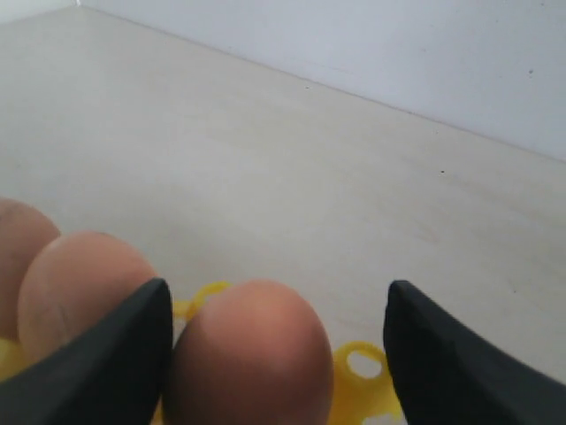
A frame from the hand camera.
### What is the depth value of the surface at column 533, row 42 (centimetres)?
Its depth is about 33 cm.

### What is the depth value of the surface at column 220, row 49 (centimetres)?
Its depth is about 52 cm.

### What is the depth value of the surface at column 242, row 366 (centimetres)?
Its depth is about 10 cm.

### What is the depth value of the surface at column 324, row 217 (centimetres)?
Its depth is about 28 cm.

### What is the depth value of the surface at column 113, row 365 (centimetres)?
Its depth is about 8 cm.

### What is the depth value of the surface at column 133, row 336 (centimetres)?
Its depth is about 9 cm.

